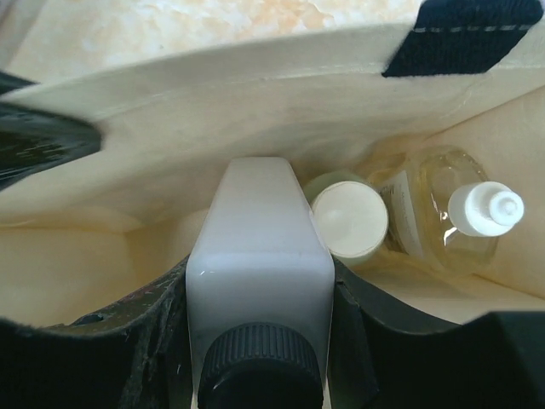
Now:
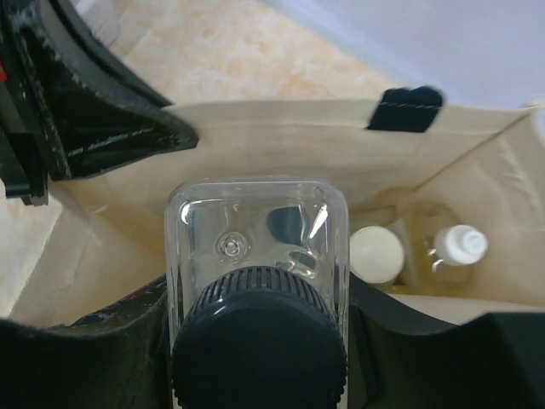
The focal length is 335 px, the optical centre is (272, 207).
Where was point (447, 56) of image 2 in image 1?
out of view
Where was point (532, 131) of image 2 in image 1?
out of view
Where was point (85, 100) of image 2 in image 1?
moved
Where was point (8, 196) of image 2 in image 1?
moved
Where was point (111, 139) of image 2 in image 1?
moved
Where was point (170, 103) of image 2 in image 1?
moved
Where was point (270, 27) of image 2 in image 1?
out of view
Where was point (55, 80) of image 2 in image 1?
out of view
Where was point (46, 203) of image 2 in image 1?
moved
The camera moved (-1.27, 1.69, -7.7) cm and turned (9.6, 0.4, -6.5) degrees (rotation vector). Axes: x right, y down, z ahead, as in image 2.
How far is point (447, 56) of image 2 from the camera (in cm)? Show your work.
Match in image 1: out of view, so can't triangulate
Estimated depth ≈ 44.3 cm
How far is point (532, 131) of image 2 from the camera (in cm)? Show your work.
Match in image 1: out of view, so can't triangulate
Estimated depth ≈ 19.1 cm
